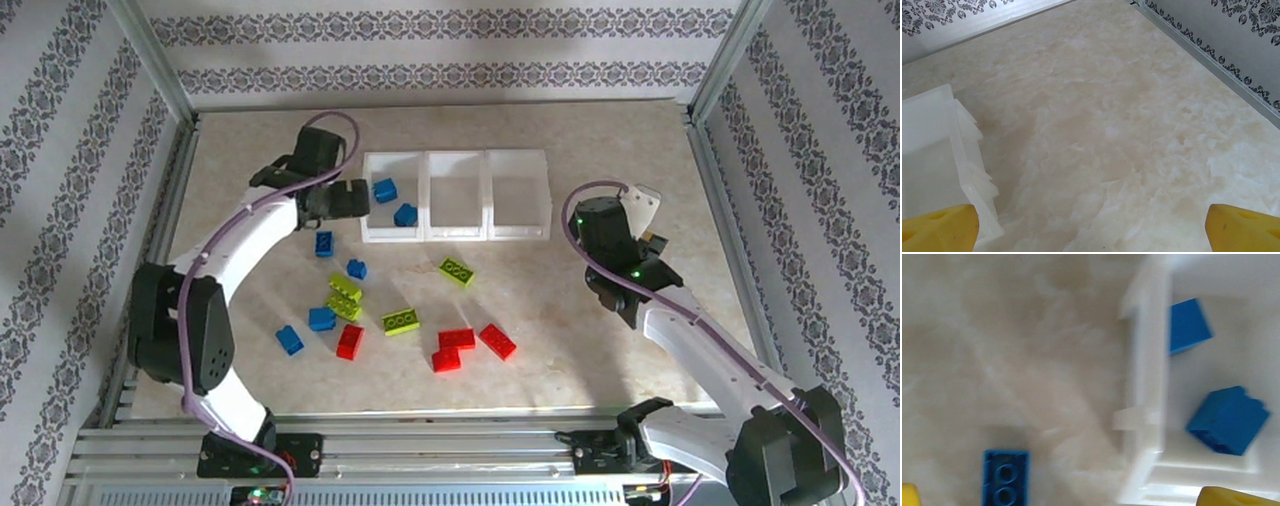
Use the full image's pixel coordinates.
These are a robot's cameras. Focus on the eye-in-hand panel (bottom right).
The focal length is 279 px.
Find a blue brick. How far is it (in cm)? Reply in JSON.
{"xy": [1004, 484], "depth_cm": 19.8}
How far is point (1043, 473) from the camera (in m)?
0.217
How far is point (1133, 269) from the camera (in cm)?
23.9
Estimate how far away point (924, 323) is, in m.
0.227
